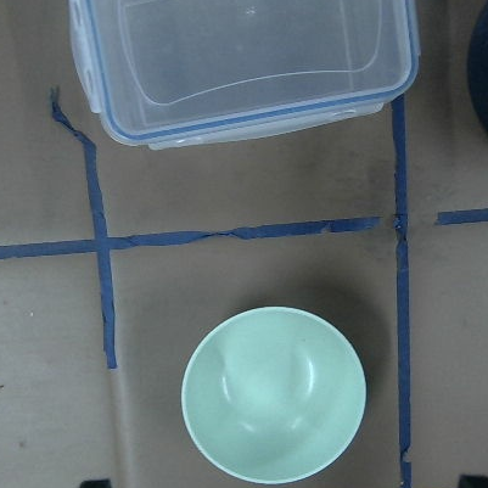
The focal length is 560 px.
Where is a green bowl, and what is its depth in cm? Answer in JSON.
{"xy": [274, 396], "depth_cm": 46.2}
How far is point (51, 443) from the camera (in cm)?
46.8
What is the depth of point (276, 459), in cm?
44.0
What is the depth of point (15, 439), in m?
0.467
